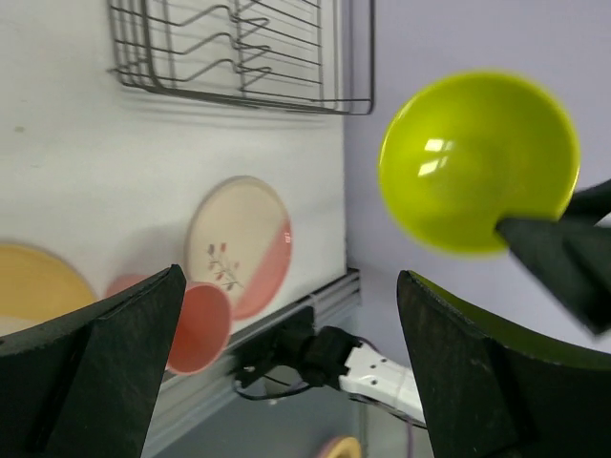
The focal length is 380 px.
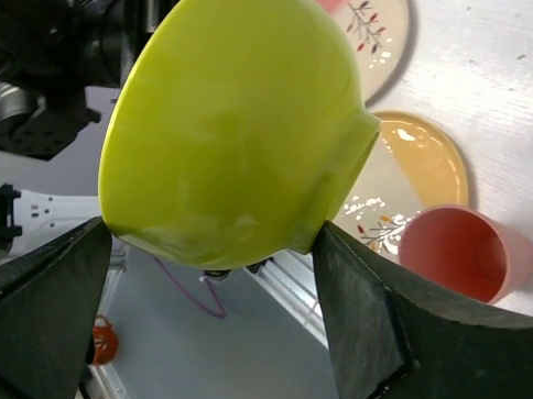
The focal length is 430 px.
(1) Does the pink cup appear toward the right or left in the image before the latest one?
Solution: left
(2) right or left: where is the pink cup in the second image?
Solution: right
